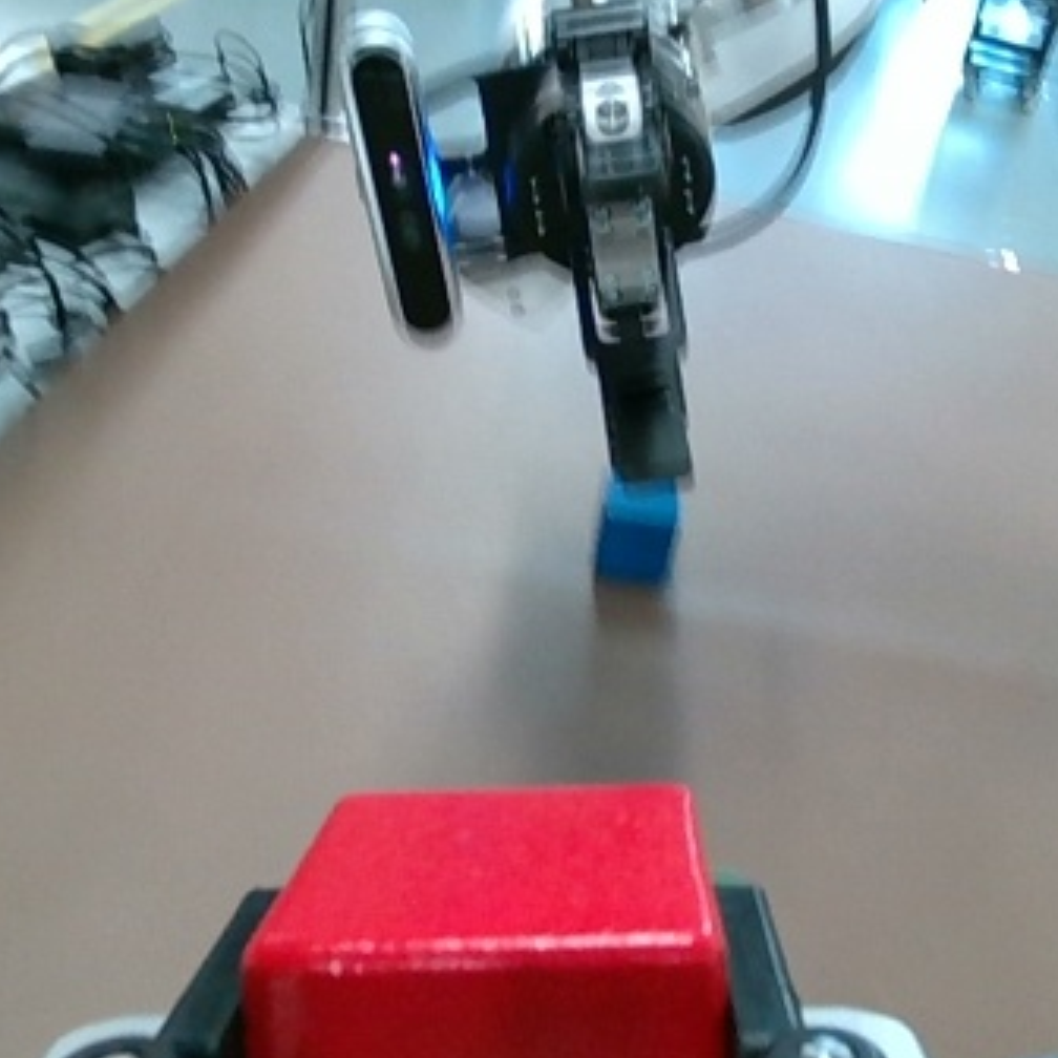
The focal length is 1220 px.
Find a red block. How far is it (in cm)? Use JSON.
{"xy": [486, 971], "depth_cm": 12.3}
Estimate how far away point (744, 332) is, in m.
1.18
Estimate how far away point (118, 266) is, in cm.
105.8
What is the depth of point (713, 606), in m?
0.81
